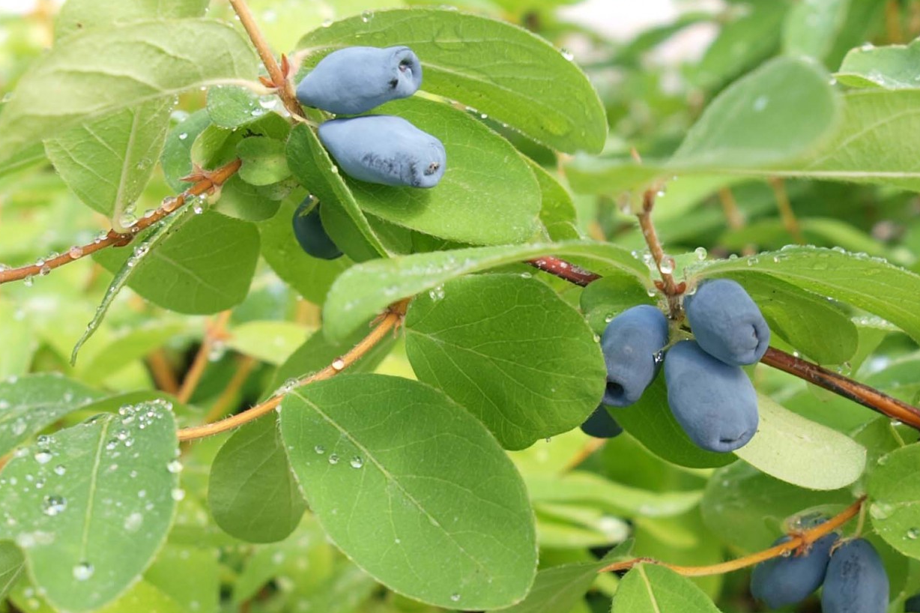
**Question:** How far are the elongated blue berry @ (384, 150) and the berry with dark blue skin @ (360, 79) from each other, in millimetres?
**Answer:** Approx. 11 mm

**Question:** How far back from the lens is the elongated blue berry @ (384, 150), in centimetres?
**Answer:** Approx. 25.8 cm

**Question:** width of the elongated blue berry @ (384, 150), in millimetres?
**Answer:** Approx. 10 mm

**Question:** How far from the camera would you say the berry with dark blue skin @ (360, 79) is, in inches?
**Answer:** Approx. 10.1 in

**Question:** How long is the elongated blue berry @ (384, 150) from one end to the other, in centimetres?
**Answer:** Approx. 2.0 cm

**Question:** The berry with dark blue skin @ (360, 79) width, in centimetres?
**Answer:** Approx. 1.0 cm

